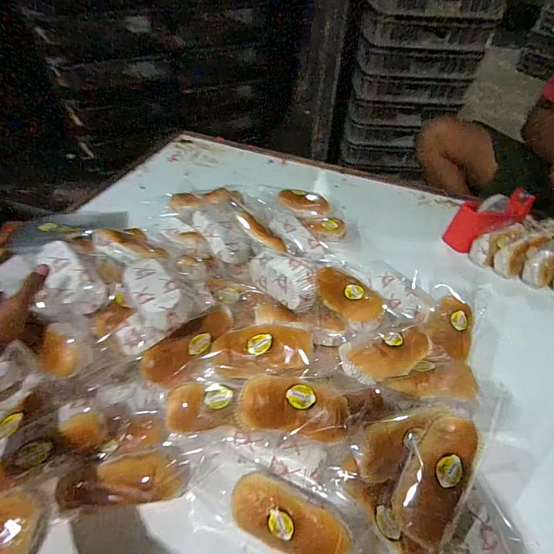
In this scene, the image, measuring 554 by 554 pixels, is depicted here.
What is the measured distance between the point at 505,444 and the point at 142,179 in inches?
38.58

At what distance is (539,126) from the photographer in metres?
0.91

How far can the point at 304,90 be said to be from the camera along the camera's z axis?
4.435 feet

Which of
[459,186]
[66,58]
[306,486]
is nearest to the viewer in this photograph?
[306,486]

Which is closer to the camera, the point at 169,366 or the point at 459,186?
the point at 169,366

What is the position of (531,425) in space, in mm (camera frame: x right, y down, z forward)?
(394, 230, 533)

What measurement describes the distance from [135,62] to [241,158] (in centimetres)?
57.6

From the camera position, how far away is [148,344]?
0.46 m

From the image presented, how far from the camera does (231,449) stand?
0.48m

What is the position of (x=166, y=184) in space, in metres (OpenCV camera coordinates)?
(-0.301, -0.252, 0.938)

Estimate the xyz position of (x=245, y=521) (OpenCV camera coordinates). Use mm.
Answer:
(-37, 289, 408)

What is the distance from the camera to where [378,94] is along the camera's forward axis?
4.100 feet

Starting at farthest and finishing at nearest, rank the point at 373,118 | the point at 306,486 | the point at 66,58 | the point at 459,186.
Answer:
the point at 373,118 → the point at 66,58 → the point at 459,186 → the point at 306,486

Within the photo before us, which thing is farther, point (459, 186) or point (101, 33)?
point (101, 33)

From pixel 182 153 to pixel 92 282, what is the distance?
2.225ft

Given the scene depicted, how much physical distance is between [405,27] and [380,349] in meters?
1.13

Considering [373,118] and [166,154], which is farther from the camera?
[373,118]

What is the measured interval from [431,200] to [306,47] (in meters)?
0.79

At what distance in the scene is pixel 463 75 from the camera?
1.13m

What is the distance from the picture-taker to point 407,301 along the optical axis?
1.883ft

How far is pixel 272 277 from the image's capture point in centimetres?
52.2

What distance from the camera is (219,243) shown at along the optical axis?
1.966ft

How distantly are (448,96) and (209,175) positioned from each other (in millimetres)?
874
